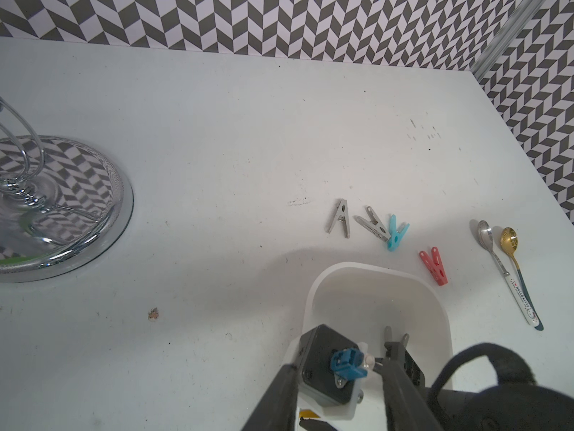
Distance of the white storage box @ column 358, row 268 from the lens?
26.0cm, roughly.
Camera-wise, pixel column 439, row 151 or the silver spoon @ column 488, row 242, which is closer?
The silver spoon @ column 488, row 242, I think.
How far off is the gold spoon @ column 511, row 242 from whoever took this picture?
I'd say 37.4cm.
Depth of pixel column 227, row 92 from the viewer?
About 43.2cm from the camera.
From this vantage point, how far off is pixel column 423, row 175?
About 42.7cm from the camera.
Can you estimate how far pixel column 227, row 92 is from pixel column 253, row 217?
About 22.2cm, straight-line.
